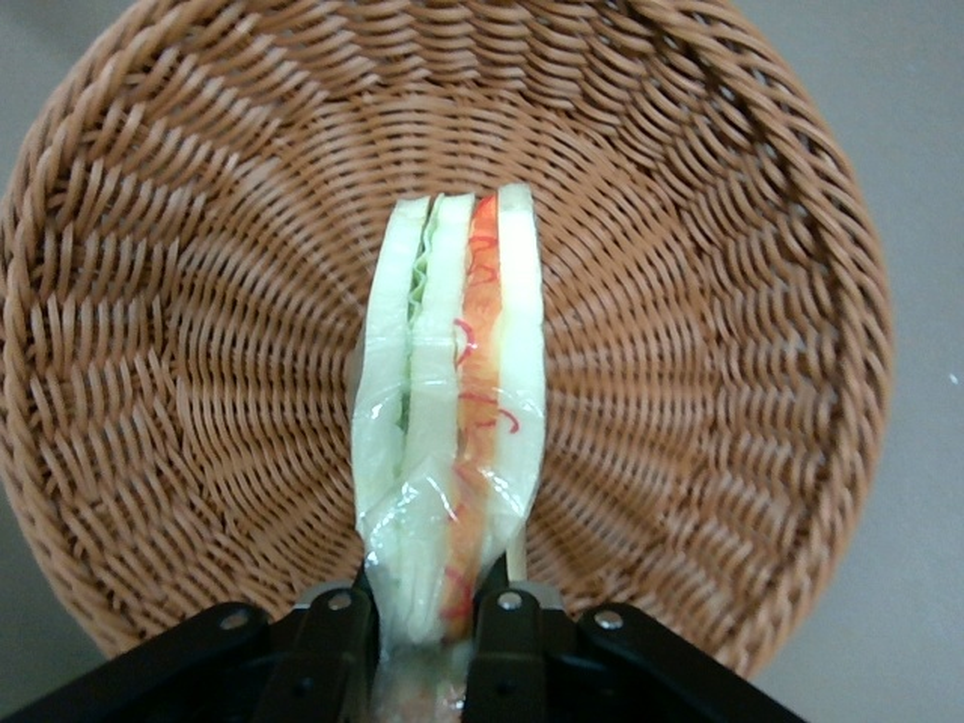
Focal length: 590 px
<question>Which sits closer to the camera, the basket or the sandwich, in this frame?</question>
<answer>the sandwich</answer>
<question>What's the minimum gripper opening that fits around the sandwich?</question>
<answer>roughly 4.7 centimeters</answer>
<question>How long would the sandwich be if I held it up to a ruler?</question>
<answer>roughly 11.8 centimeters</answer>
